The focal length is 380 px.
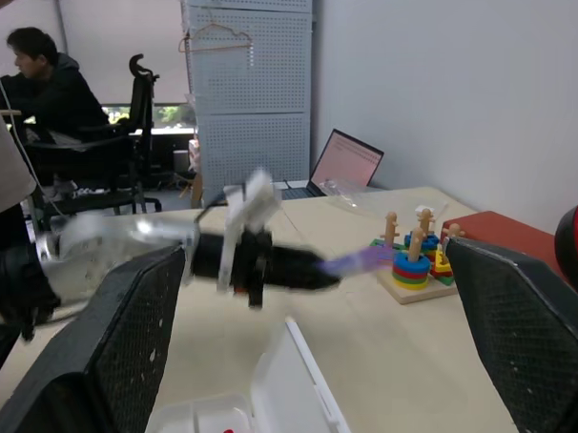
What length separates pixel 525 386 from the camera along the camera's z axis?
71 millimetres

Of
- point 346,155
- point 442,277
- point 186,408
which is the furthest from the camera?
point 346,155

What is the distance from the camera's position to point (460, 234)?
0.522 m

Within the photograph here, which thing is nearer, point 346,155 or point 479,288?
point 479,288

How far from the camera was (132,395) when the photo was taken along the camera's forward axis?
0.068 meters

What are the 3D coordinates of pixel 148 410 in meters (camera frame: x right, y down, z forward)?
(-0.028, 0.039, 0.074)

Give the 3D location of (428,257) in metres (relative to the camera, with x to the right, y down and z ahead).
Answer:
(0.213, 0.062, 0.577)

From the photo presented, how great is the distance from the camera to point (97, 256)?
0.304 metres

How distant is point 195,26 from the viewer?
1427 mm

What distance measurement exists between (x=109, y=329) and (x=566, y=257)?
503mm

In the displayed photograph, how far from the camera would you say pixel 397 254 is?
0.537 meters

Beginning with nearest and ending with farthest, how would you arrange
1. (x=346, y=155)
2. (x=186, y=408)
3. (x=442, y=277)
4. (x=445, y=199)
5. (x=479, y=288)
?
(x=479, y=288), (x=186, y=408), (x=442, y=277), (x=445, y=199), (x=346, y=155)

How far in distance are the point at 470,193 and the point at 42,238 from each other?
80.6 centimetres

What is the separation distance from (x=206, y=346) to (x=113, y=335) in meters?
0.364

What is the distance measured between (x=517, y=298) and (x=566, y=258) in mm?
447

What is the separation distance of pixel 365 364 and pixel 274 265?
0.149 m

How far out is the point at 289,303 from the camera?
1.602 ft

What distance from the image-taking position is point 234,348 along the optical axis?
400mm

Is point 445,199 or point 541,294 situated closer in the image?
point 541,294

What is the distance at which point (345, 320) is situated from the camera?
0.459 m

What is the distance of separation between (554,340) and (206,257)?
11.90 inches

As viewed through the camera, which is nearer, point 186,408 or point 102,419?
point 102,419

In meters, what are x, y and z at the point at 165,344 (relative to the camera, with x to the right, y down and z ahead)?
(-0.029, 0.030, 0.086)
